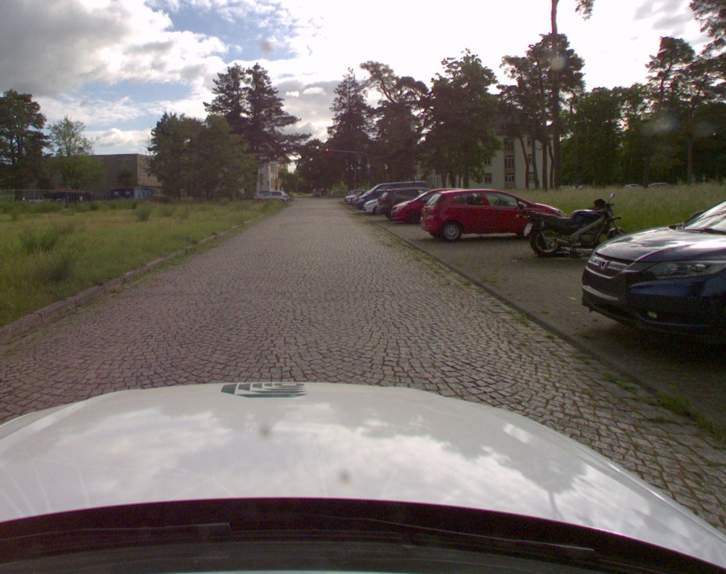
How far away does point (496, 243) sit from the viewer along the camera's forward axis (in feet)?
47.0

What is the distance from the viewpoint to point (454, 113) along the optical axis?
215ft

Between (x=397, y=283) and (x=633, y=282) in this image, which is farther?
(x=397, y=283)

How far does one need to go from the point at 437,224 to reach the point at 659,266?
10.0 metres

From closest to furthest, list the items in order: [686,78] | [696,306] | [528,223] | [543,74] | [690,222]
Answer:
[696,306]
[690,222]
[528,223]
[543,74]
[686,78]

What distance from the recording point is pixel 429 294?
772 centimetres

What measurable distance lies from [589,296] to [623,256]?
2.69 ft

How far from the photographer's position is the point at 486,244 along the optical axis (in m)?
14.1

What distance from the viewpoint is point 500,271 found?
32.5 ft

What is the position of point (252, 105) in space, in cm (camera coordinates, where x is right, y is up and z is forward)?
(-1620, 2671, 7211)

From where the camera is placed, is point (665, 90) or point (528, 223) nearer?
point (528, 223)

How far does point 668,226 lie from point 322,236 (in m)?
10.9

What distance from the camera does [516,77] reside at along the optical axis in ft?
266

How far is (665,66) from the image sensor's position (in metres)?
76.1

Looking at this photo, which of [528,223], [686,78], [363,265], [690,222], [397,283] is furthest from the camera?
[686,78]

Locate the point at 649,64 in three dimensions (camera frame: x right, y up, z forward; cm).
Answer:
(3953, 3093, 7618)

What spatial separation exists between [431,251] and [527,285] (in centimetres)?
431

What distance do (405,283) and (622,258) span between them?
11.2 ft

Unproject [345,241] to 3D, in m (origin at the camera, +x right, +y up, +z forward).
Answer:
(-0.49, 1.27, 14.52)

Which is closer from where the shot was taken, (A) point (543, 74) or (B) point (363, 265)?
(B) point (363, 265)

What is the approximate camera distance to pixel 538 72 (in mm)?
55884

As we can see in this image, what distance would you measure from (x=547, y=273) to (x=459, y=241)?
562cm

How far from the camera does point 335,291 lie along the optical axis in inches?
298
